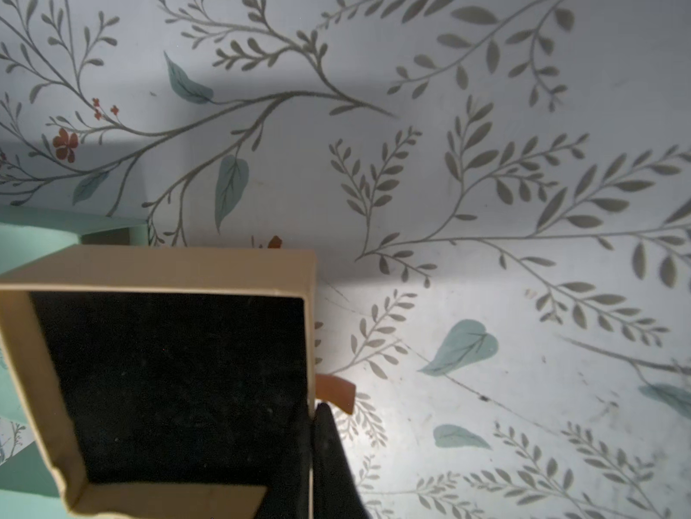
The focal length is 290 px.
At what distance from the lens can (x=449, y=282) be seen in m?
0.121

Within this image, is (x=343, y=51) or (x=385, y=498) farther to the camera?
(x=385, y=498)

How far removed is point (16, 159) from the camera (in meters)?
0.135

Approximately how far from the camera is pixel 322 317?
0.131m

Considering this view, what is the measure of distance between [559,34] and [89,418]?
0.198m

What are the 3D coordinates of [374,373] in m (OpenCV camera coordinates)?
(0.012, 0.047, 0.133)

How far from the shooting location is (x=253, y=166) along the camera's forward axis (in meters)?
0.121

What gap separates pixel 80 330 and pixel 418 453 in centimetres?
14.3

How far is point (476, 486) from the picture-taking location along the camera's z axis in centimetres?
13.7

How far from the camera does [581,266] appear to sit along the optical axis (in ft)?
0.376

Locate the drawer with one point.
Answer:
[164,270]

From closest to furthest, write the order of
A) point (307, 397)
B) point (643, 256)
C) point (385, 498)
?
point (307, 397) → point (643, 256) → point (385, 498)

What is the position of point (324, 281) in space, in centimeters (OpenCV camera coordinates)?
(-1.0, 0.9, 12.7)

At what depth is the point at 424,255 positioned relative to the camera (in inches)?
4.74

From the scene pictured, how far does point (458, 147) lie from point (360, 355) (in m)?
0.088

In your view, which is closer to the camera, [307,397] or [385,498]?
[307,397]

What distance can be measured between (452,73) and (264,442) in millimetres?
138

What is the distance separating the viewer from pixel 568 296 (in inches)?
4.61
